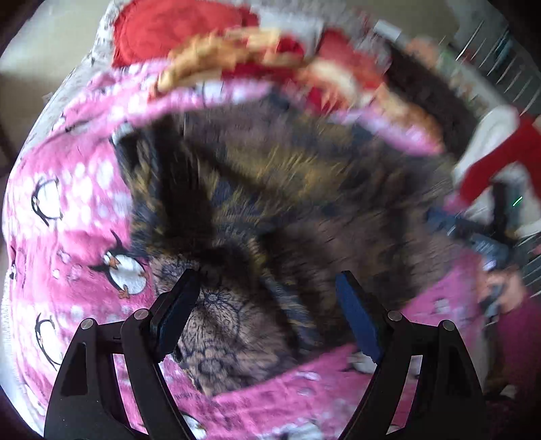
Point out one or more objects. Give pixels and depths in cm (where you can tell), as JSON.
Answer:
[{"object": "pink penguin blanket", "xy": [67, 210]}, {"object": "dark patterned garment", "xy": [287, 210], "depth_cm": 19.2}]

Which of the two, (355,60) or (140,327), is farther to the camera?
(355,60)

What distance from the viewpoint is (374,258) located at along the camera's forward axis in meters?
0.20

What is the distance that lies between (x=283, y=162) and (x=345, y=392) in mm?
249

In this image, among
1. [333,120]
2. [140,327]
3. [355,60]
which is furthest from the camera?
[355,60]

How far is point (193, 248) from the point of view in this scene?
15.6cm

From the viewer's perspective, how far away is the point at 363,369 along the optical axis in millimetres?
161

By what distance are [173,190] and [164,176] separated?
15mm

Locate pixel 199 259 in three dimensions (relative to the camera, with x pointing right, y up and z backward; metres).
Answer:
(-0.053, -0.029, -0.155)

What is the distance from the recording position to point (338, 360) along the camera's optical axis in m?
0.16

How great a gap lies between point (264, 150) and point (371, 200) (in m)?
0.14

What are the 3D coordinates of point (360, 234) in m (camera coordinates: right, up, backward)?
(0.100, -0.014, -0.209)

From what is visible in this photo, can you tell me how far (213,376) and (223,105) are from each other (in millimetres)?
257

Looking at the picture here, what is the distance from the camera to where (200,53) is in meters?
0.21

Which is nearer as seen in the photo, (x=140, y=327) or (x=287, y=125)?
(x=140, y=327)

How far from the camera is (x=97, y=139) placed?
15.7 centimetres

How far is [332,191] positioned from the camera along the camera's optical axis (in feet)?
0.70

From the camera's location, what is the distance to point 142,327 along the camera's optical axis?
0.06 meters
